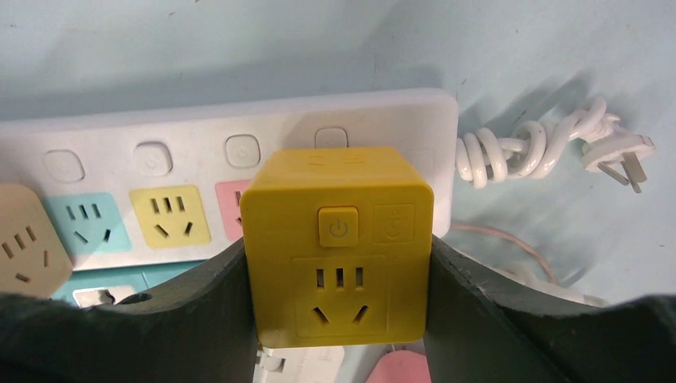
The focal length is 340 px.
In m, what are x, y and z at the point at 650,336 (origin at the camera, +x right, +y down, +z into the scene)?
(0.034, 0.016, 0.037)

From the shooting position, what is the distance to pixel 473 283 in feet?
0.271

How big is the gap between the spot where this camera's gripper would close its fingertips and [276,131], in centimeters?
5.4

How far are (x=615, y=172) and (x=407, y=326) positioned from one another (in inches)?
6.07

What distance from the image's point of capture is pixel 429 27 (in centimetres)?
17.0

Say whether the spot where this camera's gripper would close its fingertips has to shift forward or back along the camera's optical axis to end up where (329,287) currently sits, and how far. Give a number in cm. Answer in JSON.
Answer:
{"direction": "back", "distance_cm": 4.2}

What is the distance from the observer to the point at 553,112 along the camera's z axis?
192 millimetres

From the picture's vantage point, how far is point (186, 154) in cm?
15.8

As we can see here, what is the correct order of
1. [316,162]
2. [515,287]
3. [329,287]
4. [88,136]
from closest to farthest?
[515,287], [329,287], [316,162], [88,136]

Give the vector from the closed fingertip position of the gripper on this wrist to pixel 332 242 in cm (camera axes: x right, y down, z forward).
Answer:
(-0.2, -0.3, -4.8)

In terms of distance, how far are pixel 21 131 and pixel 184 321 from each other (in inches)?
5.83

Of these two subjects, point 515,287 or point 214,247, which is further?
point 214,247

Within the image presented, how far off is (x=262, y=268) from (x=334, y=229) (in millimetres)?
26

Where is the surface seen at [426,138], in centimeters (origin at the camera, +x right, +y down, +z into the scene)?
(4.0, -2.6, 16.2)

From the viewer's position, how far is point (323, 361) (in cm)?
24.1

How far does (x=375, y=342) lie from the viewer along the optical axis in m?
0.115

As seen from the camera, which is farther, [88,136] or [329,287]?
[88,136]

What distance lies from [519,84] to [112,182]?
0.699 feet

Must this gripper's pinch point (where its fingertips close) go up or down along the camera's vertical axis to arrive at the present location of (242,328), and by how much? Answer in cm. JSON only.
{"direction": "down", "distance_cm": 2.4}

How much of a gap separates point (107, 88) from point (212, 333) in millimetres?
153

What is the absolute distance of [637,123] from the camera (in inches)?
7.80

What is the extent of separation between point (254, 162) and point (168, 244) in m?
0.066

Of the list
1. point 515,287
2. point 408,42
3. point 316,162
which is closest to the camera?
point 515,287

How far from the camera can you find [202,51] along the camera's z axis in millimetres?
168

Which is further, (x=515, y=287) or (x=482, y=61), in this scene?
(x=482, y=61)

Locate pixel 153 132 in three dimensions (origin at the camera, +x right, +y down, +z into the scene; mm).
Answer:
(-84, -27, 153)

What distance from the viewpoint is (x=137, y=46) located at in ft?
0.541
